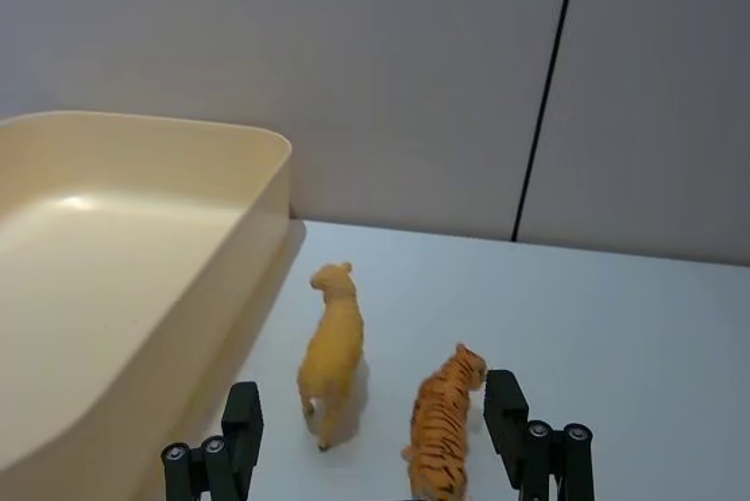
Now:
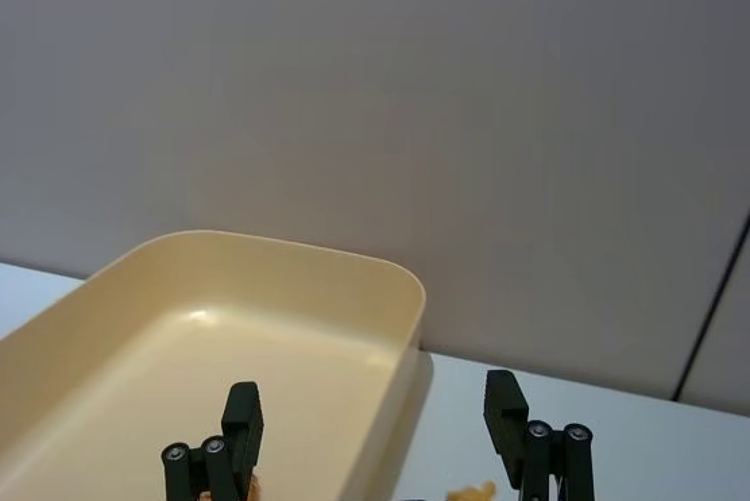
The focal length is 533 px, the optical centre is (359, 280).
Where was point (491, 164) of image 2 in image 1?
[339, 17]
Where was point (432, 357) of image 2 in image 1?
[304, 222]
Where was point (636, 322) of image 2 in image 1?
[472, 166]
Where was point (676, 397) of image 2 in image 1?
[514, 237]
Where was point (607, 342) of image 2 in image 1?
[452, 190]
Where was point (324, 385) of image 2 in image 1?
[200, 247]
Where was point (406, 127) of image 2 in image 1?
out of view
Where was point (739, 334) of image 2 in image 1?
[552, 167]
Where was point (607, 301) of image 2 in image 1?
[448, 149]
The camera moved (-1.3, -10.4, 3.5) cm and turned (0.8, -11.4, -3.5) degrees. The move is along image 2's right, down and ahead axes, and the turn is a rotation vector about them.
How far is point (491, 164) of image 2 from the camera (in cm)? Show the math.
Same point in image 1: (339, 17)
Lens distortion: small
Without the rotation = (339, 17) rotated by (-0.8, 11.4, 3.5) degrees = (462, 25)
Disparity in y = 25 - 164 = -139 px
Pixels from centre = 25 - 280 = -255 px
Depth = (focal length · move down - pixels from centre · move ahead) / disparity = (533 · (-10.4) - (-255) · 3.5) / (-139) = (-5543.2 - (-892.5)) / (-139) = -4650.7 / (-139) = 33.5 cm
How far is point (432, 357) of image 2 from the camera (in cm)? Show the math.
Same point in image 1: (304, 222)
Lens distortion: small
Without the rotation = (304, 222) rotated by (-0.8, 11.4, 3.5) degrees = (414, 230)
Disparity in y = 230 - 357 = -127 px
Pixels from centre = 230 - 280 = -50 px
Depth = (focal length · move down - pixels from centre · move ahead) / disparity = (533 · (-10.4) - (-50) · 3.5) / (-127) = (-5543.2 - (-175)) / (-127) = -5368.2 / (-127) = 42.3 cm
